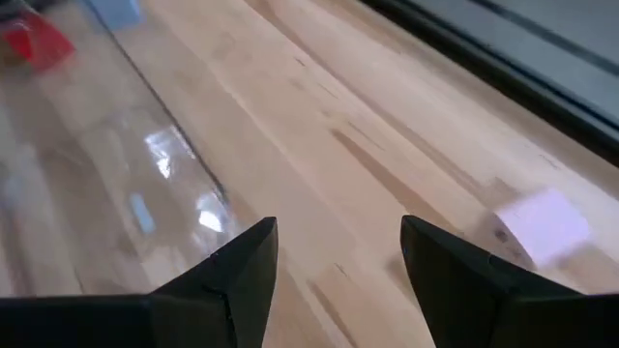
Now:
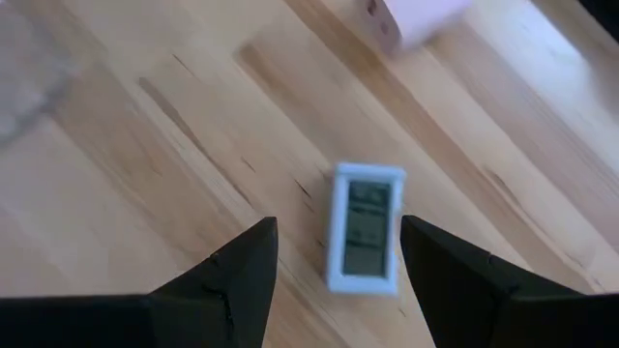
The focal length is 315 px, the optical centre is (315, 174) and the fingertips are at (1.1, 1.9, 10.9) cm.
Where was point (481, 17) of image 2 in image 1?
[604, 244]
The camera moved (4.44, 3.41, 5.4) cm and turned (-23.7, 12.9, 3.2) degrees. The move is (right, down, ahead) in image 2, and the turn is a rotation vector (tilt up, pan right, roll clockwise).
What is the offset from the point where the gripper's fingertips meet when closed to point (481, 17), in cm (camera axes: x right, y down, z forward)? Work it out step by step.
Same point in image 1: (604, 244)
Lens distortion: small
Corrected for the turn = (604, 244) rotated by (23.7, -12.9, -3.2) degrees = (495, 99)
Disparity in y = 99 − 17 = 82 px
Pixels from centre = 99 − 174 = -75 px
Depth = (focal length × move down − pixels from centre × move ahead) ÷ disparity = (315 × 3.41 − (-75) × 5.4) ÷ 82 = (1074.15 − (-405)) ÷ 82 = 1479.15 ÷ 82 = 18.0 cm
Right of the camera = (x − centre x) × depth ÷ focal length = (481 − 315) × 18.0 ÷ 315 = 9.5 cm
Down from the camera = (y − centre y) × depth ÷ focal length = (17 − 174) × 18.0 ÷ 315 = -9.0 cm
From the fingertips = (right, down, depth) − fingertips = (9.5, -9.0, 18.0) − (1.1, 1.9, 10.9) = (8.4, -10.9, 7.1) cm
Between the fingers? no
